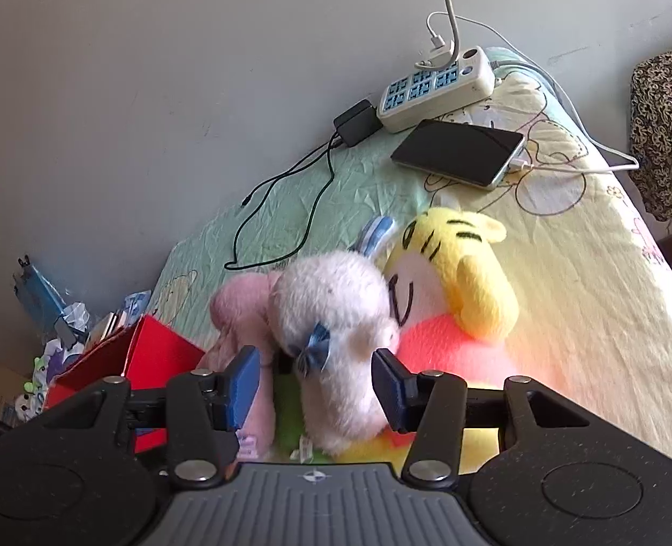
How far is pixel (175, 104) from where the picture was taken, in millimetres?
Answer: 581 millimetres
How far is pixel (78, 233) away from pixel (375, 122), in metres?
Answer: 0.736 metres
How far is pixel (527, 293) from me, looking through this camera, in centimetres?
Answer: 26.8 centimetres
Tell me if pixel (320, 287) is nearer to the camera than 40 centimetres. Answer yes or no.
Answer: yes
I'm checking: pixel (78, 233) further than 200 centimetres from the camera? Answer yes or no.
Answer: no
